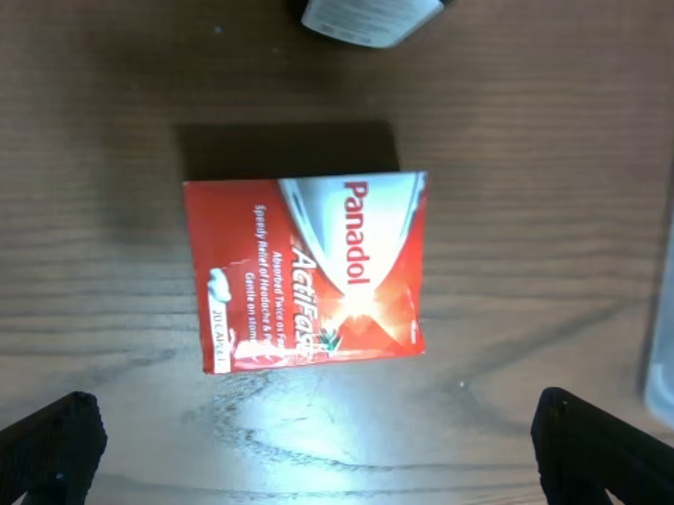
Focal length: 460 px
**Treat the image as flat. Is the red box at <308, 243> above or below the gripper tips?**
above

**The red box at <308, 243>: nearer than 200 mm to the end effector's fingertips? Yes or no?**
yes

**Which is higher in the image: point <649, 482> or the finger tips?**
the finger tips

